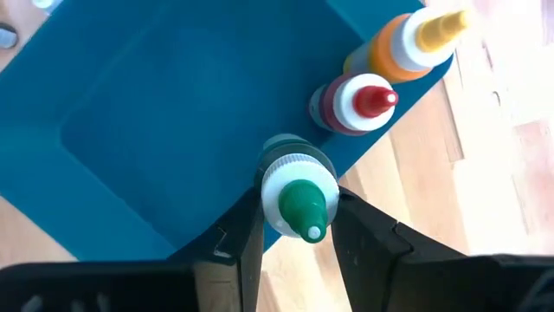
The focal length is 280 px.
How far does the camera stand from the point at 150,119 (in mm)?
229

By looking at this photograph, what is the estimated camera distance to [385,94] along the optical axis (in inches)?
4.46

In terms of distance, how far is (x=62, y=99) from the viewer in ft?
0.687

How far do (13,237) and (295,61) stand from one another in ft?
0.921

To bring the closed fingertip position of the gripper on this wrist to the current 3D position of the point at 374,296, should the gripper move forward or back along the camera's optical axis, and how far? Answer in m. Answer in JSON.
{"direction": "back", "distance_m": 0.039}

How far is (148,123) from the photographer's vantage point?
0.753 ft

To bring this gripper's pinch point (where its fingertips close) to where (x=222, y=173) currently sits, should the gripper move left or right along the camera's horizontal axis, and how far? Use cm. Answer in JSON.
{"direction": "left", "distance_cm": 5.5}

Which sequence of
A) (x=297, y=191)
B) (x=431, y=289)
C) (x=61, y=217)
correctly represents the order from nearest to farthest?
1. (x=431, y=289)
2. (x=297, y=191)
3. (x=61, y=217)

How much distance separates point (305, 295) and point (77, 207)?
0.199 metres

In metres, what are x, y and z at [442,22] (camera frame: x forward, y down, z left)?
(0.114, -0.054, -0.068)

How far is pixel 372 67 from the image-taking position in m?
0.163

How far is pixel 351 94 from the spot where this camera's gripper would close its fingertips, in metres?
0.059

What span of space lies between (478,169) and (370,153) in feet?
0.304

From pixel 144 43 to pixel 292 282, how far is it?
0.234 metres

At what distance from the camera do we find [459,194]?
23.8cm

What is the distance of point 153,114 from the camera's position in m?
0.229

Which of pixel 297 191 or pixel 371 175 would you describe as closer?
pixel 297 191

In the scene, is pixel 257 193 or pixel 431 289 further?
pixel 257 193

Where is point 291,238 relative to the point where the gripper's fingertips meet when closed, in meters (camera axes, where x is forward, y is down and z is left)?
(0.134, 0.053, -0.003)

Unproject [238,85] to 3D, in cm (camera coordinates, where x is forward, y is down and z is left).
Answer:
(22.7, -5.6, 2.9)

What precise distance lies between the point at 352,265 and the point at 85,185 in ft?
0.741

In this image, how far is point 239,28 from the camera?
0.726 ft

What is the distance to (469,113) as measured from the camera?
0.230 m

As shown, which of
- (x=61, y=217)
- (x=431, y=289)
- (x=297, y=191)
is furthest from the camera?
(x=61, y=217)

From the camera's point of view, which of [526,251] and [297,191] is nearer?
[297,191]

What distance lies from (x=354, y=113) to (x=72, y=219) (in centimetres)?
20.6

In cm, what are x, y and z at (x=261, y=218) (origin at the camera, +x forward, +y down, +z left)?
(8.6, 1.9, 0.4)
